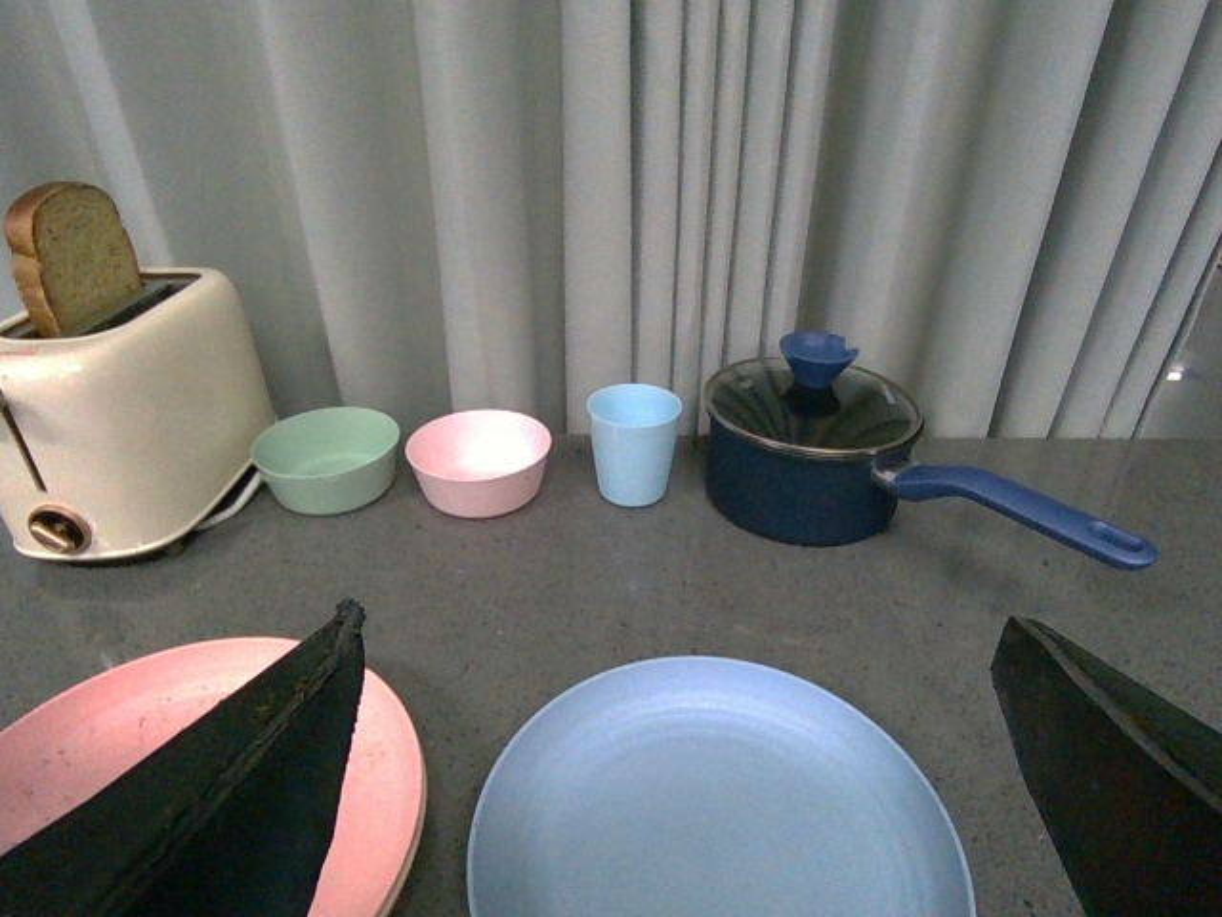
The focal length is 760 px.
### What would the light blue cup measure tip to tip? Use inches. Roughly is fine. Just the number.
4

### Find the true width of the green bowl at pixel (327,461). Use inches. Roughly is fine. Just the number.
4

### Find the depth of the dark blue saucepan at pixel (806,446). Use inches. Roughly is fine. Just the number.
21

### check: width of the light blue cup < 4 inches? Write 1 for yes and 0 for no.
1

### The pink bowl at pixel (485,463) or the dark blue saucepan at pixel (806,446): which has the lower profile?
pink bowl

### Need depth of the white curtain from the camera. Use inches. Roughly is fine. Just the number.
25

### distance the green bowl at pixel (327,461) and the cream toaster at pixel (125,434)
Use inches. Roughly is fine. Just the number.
7

